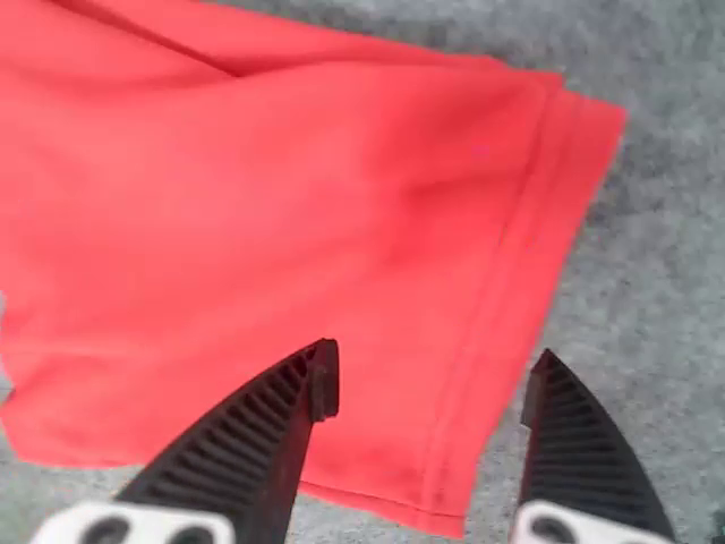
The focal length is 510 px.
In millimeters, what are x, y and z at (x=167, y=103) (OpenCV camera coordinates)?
(-60, -49, 148)

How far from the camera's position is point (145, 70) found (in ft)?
0.483

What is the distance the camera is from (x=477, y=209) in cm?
15.9

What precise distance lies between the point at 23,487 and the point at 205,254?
148 mm

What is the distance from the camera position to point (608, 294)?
0.173m

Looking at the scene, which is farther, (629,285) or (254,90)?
(629,285)

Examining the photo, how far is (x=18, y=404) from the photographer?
19.5 cm

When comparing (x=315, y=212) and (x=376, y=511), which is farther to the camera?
(x=376, y=511)

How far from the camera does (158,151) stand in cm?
15.2

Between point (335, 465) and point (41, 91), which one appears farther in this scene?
point (335, 465)

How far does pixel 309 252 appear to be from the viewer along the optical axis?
0.163 metres

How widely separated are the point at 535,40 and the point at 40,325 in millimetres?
186

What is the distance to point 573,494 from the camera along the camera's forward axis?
79 millimetres

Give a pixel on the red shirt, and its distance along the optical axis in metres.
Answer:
(282, 227), 0.158 metres

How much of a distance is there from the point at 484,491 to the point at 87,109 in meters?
0.199

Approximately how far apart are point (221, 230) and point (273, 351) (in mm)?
47

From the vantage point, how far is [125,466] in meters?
0.211

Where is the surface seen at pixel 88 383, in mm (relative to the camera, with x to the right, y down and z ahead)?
(-106, 41, 190)
